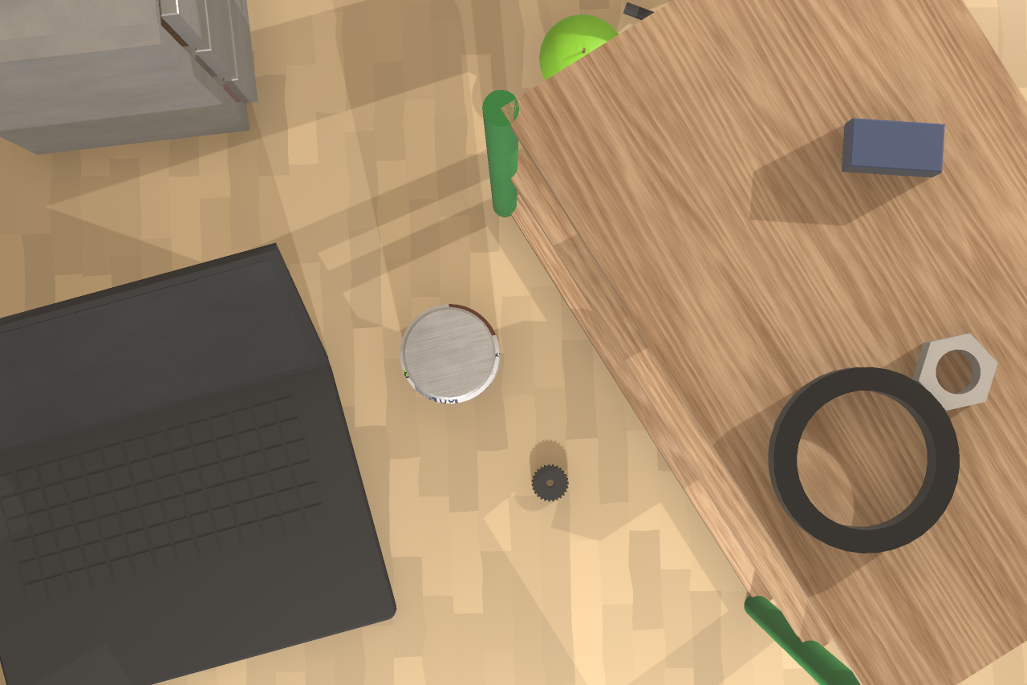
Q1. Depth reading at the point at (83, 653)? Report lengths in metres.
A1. 1.76

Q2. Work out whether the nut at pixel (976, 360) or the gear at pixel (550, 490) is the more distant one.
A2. gear

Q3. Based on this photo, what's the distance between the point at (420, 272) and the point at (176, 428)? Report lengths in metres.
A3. 0.25

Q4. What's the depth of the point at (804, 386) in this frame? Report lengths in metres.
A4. 1.15

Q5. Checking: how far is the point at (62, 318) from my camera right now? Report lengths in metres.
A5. 1.59

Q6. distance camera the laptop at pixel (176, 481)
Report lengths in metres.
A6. 1.76

